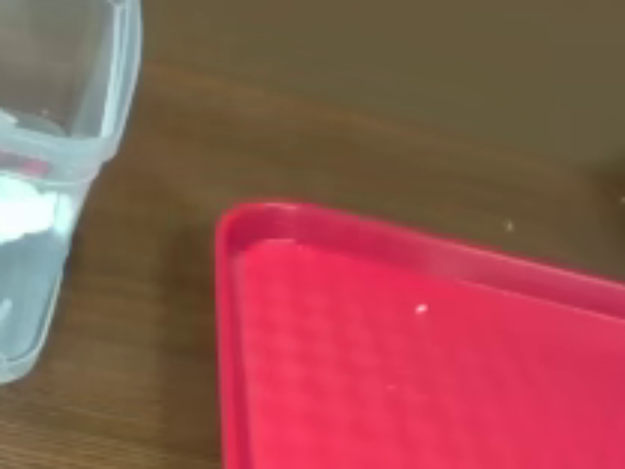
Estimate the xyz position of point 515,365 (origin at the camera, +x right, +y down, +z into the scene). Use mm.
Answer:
(89, 58, 460)

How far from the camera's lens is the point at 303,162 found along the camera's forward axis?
0.563 meters

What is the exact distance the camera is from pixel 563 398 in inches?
17.79

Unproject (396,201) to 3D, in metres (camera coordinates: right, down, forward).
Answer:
(0.045, -0.019, 0.560)

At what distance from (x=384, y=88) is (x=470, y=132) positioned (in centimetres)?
7.1

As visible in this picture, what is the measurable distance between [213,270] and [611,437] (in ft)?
0.605

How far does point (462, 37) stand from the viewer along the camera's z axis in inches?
24.82

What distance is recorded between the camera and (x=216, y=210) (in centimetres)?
48.6

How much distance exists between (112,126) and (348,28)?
1.126 feet

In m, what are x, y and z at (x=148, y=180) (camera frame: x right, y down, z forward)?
(-0.085, -0.028, 0.487)

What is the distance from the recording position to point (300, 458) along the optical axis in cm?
35.9

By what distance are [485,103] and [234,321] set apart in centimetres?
31.8

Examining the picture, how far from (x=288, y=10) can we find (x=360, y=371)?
0.275m

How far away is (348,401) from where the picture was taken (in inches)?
15.61

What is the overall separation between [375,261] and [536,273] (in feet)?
0.283

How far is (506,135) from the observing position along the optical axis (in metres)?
0.678

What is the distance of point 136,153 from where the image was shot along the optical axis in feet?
1.651

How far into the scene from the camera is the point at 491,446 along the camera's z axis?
40.6 cm
